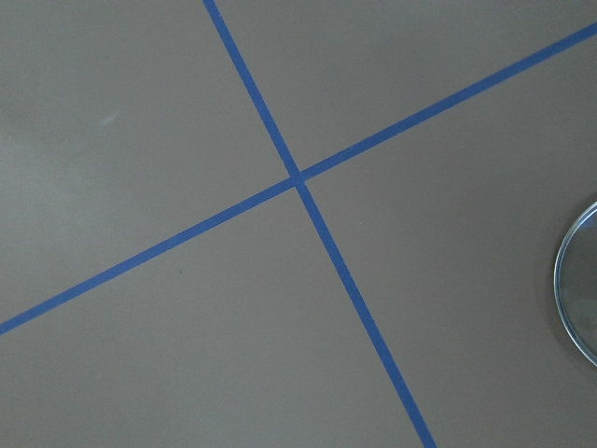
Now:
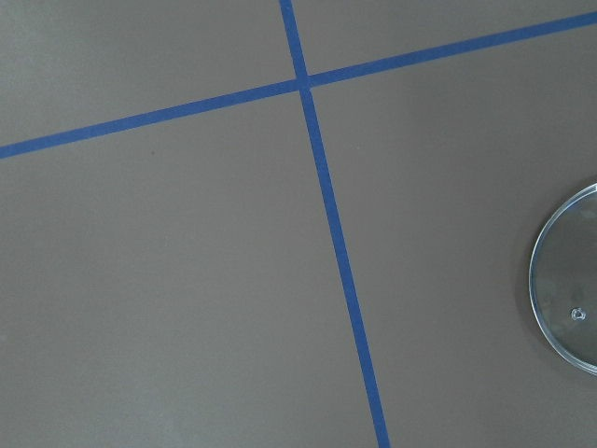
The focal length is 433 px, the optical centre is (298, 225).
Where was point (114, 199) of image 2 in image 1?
[154, 322]
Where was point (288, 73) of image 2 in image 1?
[282, 174]
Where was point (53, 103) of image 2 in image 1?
[88, 249]
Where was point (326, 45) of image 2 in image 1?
[309, 141]
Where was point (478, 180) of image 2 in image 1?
[482, 226]
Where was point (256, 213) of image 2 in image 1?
[283, 305]
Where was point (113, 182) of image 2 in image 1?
[150, 307]
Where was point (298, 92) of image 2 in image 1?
[294, 188]
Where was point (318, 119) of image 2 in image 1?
[318, 207]
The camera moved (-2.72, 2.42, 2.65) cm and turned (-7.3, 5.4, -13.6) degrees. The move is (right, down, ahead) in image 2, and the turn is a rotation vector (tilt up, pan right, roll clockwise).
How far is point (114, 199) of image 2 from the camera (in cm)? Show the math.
In image 1: (154, 322)
Lens distortion: small
With the camera's turn undone = (154, 322) rotated by (7.3, -5.4, 13.6) degrees = (97, 226)
Shift in y = 226 - 199 = 27 px
Pixels from centre = 226 - 225 = 1 px
Depth = (focal length * move down - pixels from centre * move ahead) / shift = (433 * 2.42 - 1 * 2.65) / 27 = (1047.86 - 2.65) / 27 = 1045.21 / 27 = 38.7 cm
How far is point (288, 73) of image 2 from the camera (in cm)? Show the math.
In image 1: (282, 174)
Lens distortion: small
With the camera's turn undone = (282, 174) rotated by (7.3, -5.4, 13.6) degrees = (260, 109)
Shift in y = 109 - 73 = 36 px
Pixels from centre = 109 - 225 = -116 px
Depth = (focal length * move down - pixels from centre * move ahead) / shift = (433 * 2.42 - (-116) * 2.65) / 36 = (1047.86 - (-307.4)) / 36 = 1355.26 / 36 = 37.6 cm
